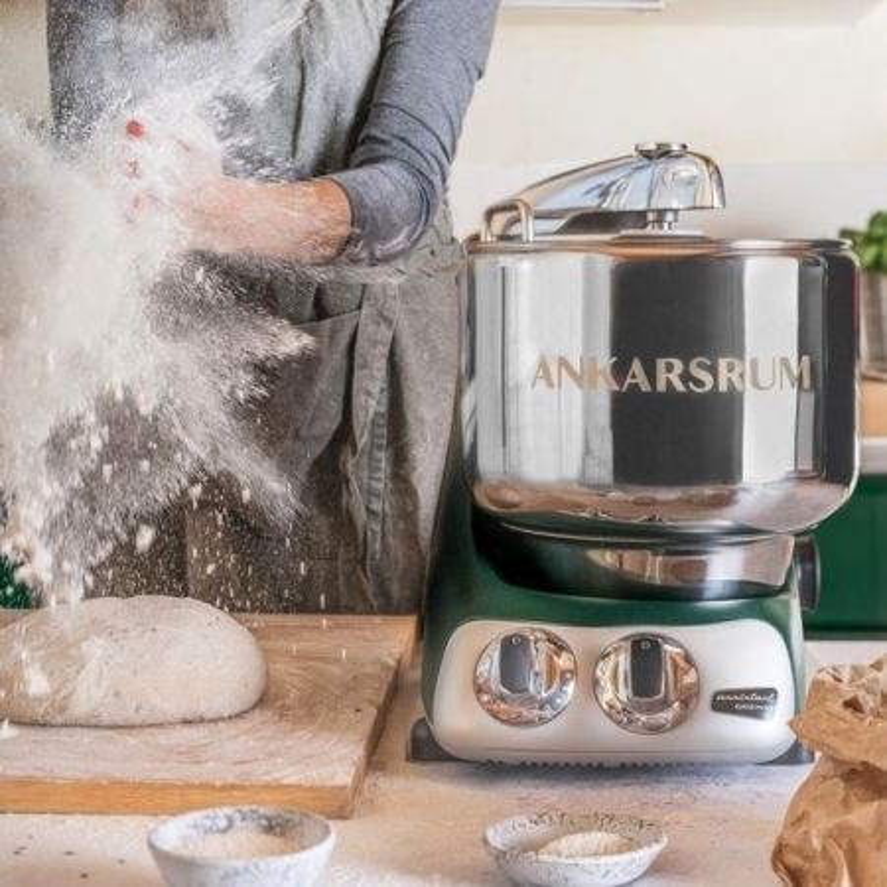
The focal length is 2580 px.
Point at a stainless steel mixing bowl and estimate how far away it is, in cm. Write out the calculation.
Location: (655, 363)
Edge pixels: (466, 300), (856, 426)
Size in the image = √((856 - 466)² + (426 - 300)²) = 410 px
Actual size ≈ 22.7 cm
Depth = focal length · actual size / size in the image = 2580 · 22.7 / 410 = 142.8 cm
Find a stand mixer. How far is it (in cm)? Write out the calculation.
Location: (637, 476)
Edge pixels: (590, 759), (684, 150)
Size in the image = √((684 - 590)² + (759 - 150)²) = 616 px
Actual size ≈ 35.0 cm
Depth = focal length · actual size / size in the image = 2580 · 35.0 / 616 = 146.6 cm
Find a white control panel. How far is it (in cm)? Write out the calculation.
Location: (594, 738)
Edge pixels: (436, 706), (791, 694)
Size in the image = √((791 - 436)² + (706 - 694)²) = 355 px
Actual size ≈ 20.8 cm
Depth = focal length · actual size / size in the image = 2580 · 20.8 / 355 = 151.2 cm
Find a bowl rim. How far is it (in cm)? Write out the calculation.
Location: (237, 858)
Edge pixels: (148, 838), (334, 832)
Size in the image = √((334 - 148)² + (838 - 832)²) = 186 px
Actual size ≈ 9.4 cm
Depth = focal length · actual size / size in the image = 2580 · 9.4 / 186 = 130.4 cm
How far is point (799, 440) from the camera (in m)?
1.444
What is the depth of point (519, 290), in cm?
143.3
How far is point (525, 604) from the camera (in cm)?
153.4
